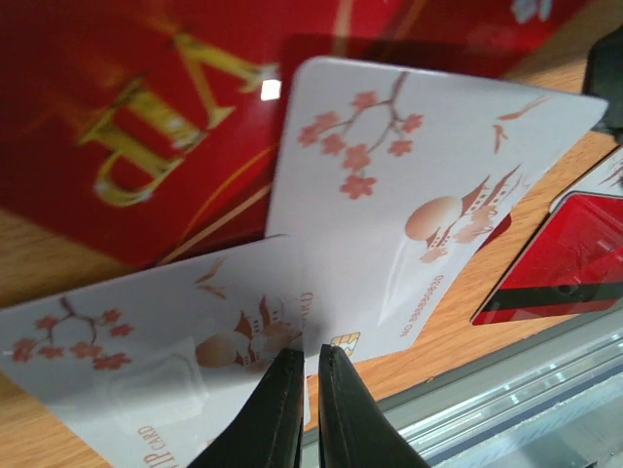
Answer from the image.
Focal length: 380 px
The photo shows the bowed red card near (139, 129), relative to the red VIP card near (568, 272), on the left.
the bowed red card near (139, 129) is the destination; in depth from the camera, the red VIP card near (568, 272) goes closer
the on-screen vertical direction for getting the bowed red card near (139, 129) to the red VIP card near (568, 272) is down
